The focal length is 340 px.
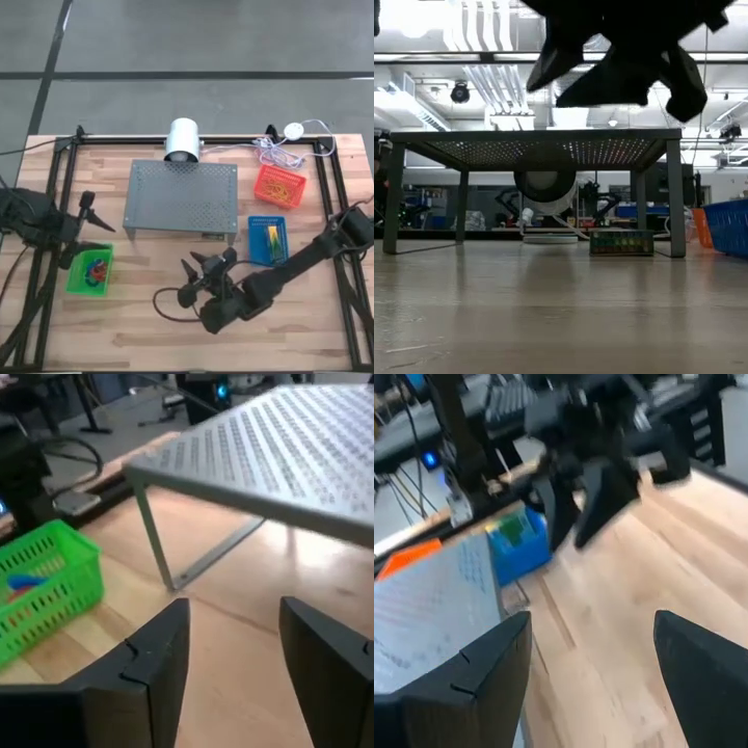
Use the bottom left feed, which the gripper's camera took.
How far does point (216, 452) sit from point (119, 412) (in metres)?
4.699

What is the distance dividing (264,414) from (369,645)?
267 mm

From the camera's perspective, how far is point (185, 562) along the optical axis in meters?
0.377

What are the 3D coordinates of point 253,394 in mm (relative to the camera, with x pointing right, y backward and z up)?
(631, -3187, 1591)

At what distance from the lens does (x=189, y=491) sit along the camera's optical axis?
0.218m

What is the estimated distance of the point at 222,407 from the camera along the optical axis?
324.2 cm

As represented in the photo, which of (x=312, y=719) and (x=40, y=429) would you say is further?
(x=40, y=429)

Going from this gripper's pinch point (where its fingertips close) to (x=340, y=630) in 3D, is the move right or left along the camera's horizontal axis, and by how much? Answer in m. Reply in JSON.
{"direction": "right", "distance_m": 0.019}

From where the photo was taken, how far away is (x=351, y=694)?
0.064m

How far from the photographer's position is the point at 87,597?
0.344 metres

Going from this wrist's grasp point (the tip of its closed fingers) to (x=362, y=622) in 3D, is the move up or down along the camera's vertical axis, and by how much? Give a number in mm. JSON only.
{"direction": "down", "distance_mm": 30}

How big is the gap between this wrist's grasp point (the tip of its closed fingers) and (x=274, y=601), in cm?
20.0

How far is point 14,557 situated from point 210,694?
26.6cm

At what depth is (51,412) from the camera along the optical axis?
3899 millimetres

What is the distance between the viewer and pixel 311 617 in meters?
0.087

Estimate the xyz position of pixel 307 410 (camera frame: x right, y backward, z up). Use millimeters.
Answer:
(101, -275, 125)

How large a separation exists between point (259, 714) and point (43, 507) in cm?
37.2

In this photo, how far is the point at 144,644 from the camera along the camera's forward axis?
0.074 m

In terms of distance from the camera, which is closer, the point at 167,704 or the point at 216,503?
the point at 167,704

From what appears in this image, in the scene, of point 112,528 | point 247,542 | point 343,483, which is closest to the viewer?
point 343,483

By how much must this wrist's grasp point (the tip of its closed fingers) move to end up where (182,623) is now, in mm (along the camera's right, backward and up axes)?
(-19, 22, 3)

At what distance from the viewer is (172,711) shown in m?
0.079

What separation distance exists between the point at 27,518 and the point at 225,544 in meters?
0.263

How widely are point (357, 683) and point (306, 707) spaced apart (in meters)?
0.028

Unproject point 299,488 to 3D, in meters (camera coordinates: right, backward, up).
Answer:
(0.059, -0.174, 0.038)

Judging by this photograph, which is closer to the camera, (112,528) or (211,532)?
(211,532)

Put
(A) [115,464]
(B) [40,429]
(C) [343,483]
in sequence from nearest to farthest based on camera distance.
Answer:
(C) [343,483]
(A) [115,464]
(B) [40,429]
